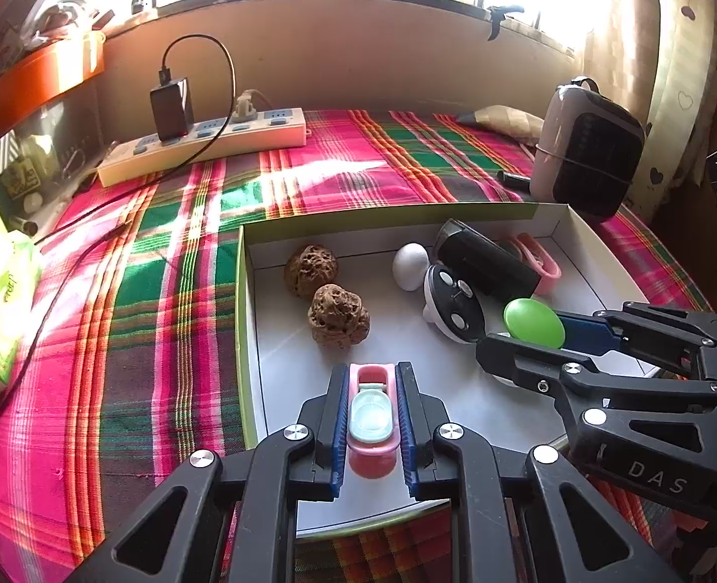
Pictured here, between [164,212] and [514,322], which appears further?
[164,212]

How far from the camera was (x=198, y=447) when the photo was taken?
0.110m

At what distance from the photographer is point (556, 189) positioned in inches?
9.12

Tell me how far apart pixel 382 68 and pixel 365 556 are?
0.574 m

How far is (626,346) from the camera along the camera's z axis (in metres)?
0.104

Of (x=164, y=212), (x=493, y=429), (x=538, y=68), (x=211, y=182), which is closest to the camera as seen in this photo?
(x=493, y=429)

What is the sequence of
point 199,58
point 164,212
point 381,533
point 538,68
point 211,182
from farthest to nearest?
1. point 538,68
2. point 199,58
3. point 211,182
4. point 164,212
5. point 381,533

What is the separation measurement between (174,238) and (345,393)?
179 millimetres

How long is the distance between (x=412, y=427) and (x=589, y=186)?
0.283 metres

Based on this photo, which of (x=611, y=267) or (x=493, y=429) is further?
(x=611, y=267)

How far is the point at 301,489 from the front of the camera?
6.5cm

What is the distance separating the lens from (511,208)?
0.191 m

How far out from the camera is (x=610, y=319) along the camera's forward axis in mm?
112

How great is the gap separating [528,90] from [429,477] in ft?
2.252

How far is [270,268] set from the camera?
0.174 meters

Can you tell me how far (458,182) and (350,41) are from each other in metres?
0.330

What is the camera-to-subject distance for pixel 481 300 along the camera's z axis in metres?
0.173

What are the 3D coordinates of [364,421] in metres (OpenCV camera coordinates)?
(0.002, 0.043, 0.096)

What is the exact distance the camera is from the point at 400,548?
0.089m

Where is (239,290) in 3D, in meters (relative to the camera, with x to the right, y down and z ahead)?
(-0.051, 0.000, 0.124)

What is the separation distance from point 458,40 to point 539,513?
602mm

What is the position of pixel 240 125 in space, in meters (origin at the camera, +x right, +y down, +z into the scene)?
(-0.130, -0.181, 0.285)

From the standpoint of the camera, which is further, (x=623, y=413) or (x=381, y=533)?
(x=381, y=533)
